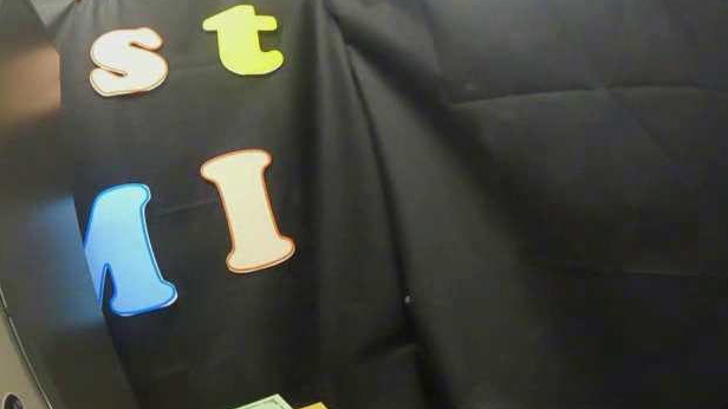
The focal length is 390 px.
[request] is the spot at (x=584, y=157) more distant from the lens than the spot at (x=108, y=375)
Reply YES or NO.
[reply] YES
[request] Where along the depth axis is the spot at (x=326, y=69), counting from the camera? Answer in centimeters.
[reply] 98.9
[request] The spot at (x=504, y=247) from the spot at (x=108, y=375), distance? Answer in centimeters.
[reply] 74.8
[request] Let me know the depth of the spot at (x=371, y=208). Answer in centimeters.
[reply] 93.5
